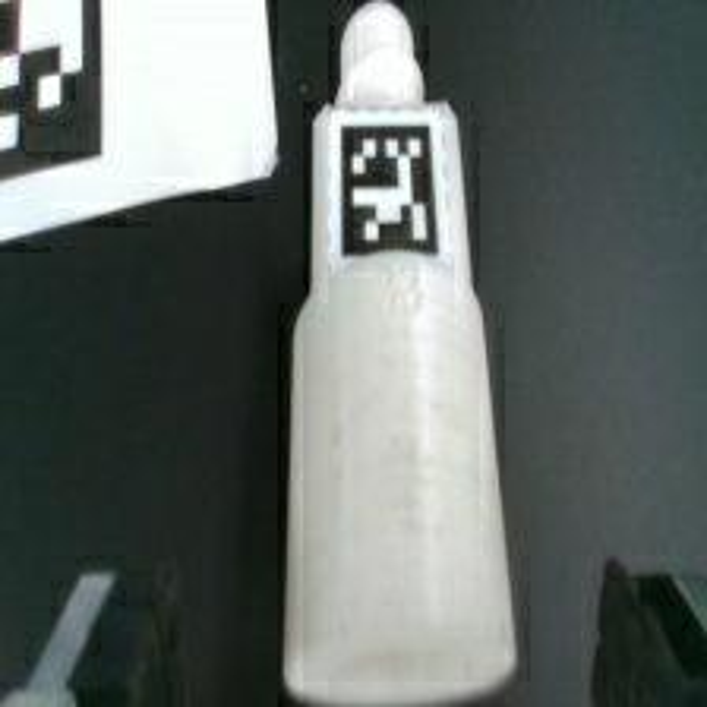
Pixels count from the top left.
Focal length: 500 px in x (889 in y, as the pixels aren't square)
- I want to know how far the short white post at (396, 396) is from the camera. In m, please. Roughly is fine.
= 0.09
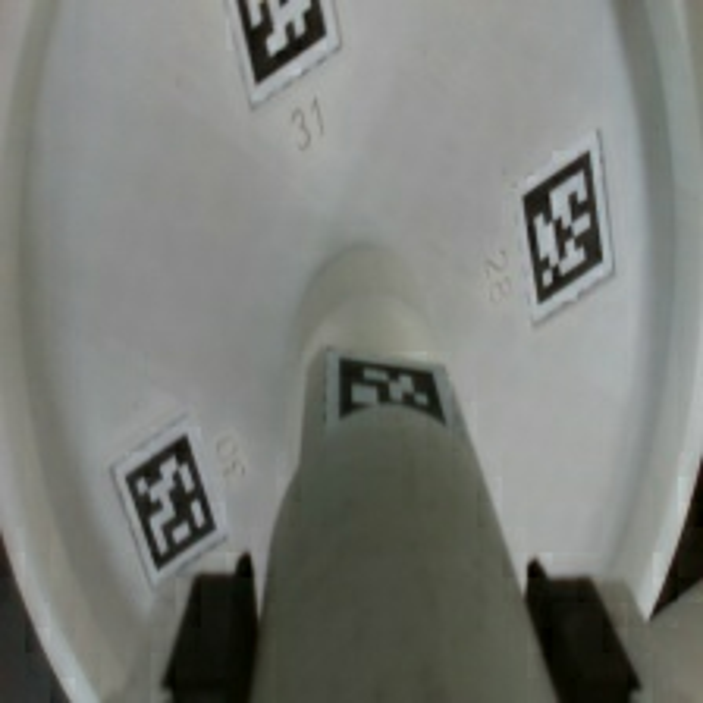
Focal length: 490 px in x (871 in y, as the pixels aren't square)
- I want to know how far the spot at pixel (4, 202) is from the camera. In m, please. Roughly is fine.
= 0.12
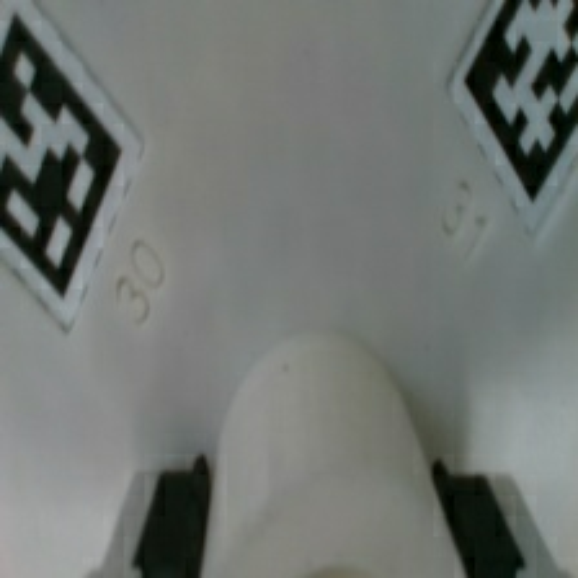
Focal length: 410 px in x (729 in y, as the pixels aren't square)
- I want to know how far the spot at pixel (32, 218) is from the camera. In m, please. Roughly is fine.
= 0.07
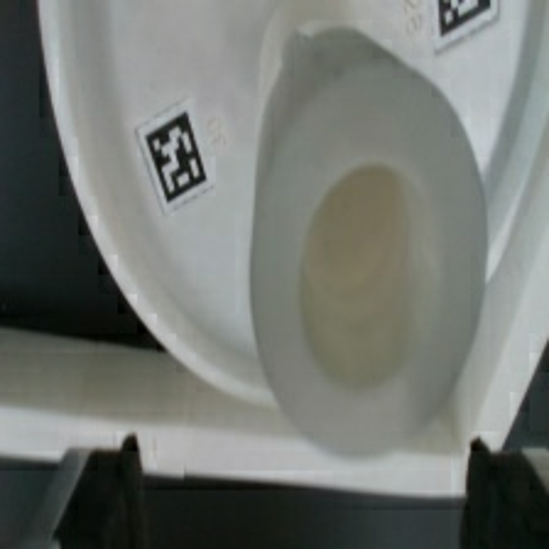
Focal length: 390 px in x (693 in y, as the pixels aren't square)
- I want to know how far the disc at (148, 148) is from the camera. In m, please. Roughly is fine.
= 0.16
